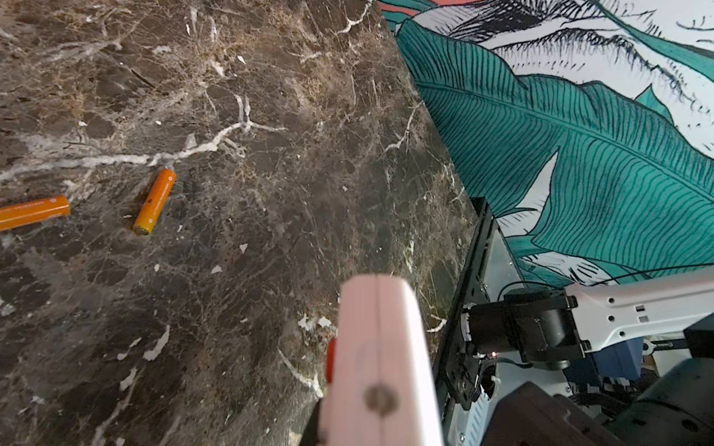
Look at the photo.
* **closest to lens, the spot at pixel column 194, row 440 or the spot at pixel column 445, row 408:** The spot at pixel column 194, row 440.
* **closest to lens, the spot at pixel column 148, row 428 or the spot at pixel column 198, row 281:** The spot at pixel column 148, row 428.
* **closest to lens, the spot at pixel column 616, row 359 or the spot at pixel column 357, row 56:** The spot at pixel column 357, row 56.
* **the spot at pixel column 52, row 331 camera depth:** 20.2 centimetres.
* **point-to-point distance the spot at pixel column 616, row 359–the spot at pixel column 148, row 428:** 90.2 centimetres.
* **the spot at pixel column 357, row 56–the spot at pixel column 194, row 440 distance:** 44.3 centimetres.
